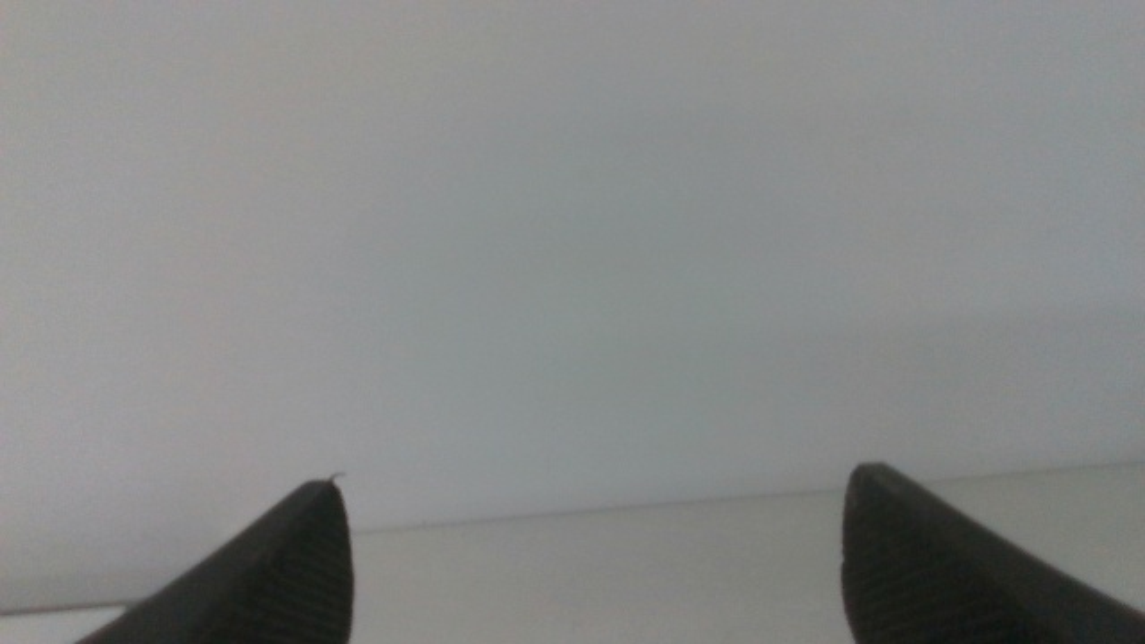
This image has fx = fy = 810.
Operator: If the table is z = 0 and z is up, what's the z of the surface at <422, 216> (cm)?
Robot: About 27.1 cm.
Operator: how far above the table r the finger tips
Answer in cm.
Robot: About 42.1 cm.
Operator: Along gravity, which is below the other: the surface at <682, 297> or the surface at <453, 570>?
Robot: The surface at <453, 570>.
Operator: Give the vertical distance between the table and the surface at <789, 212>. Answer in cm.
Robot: About 26.0 cm.
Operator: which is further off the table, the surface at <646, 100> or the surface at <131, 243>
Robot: The surface at <646, 100>.
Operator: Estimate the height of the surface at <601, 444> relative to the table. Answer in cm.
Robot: About 6.4 cm.
